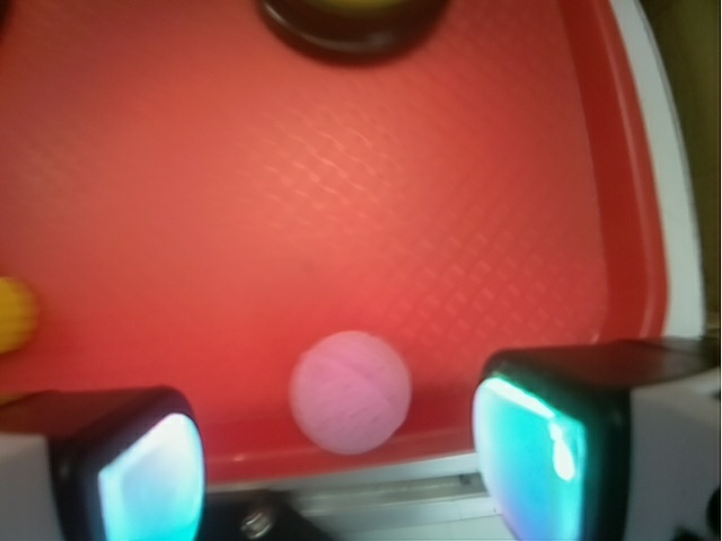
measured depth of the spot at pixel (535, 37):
16 cm
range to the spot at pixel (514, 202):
16 cm
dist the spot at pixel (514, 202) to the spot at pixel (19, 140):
22 cm
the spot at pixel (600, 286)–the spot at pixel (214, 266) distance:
17 cm
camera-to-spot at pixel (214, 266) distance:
16 cm
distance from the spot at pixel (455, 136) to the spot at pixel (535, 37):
6 cm
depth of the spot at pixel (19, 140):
16 cm
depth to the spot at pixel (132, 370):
15 cm
